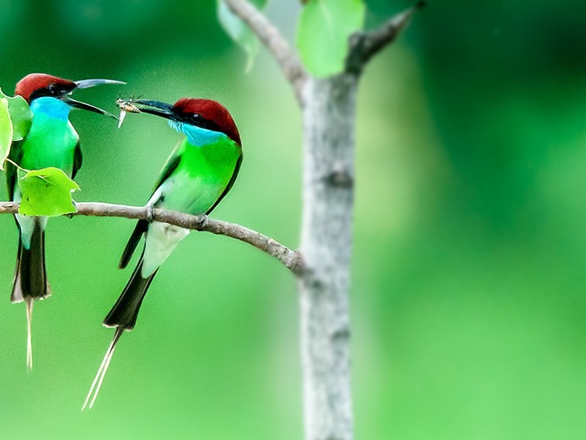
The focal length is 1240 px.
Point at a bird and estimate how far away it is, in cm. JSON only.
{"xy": [178, 193], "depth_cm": 88.1}
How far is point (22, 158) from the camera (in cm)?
85.9
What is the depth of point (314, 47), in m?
0.64
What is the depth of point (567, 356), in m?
1.32
